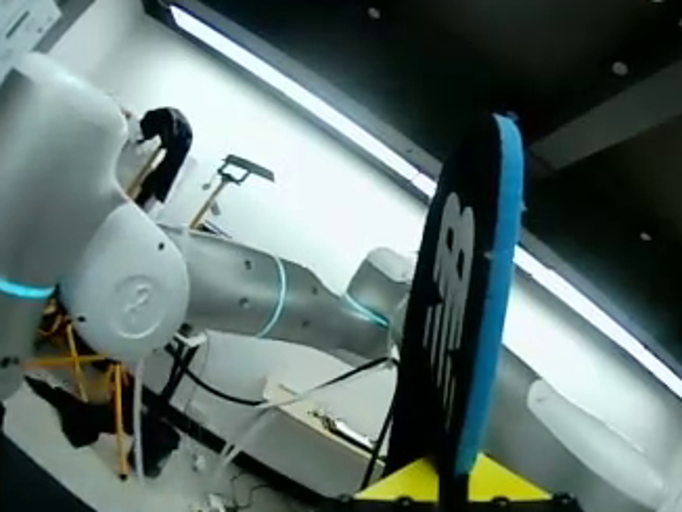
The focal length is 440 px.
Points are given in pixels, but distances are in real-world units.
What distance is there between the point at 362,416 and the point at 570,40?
2876 mm

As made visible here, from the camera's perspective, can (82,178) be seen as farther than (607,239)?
No

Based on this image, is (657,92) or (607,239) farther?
(607,239)

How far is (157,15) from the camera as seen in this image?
344.6 centimetres

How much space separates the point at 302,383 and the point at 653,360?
3081mm

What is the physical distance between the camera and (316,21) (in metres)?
3.110

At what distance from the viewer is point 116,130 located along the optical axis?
0.224 metres

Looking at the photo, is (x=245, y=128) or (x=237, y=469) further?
(x=245, y=128)

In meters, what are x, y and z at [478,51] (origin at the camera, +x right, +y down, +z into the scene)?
(0.851, -1.419, 2.673)

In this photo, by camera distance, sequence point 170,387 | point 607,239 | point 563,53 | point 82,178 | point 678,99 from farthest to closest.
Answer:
point 607,239
point 170,387
point 563,53
point 678,99
point 82,178

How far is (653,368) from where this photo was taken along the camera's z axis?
3.298 m

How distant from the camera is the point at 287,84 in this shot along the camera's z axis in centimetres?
300.0

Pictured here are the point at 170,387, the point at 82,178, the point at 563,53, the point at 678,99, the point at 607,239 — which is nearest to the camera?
the point at 82,178

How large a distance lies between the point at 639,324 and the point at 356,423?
8.409 ft

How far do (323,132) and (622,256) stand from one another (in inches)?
106.04

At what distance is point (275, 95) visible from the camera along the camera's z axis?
340.0cm

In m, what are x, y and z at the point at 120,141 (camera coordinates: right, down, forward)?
(-0.134, -0.069, 0.233)

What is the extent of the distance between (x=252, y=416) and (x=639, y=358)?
135.11 inches

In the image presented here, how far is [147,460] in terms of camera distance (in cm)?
215.2

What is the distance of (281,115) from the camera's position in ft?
11.051

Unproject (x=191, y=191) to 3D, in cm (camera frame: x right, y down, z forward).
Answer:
(-111.6, -48.2, 310.3)

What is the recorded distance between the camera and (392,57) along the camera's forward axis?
3.159m

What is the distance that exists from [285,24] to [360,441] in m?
3.065
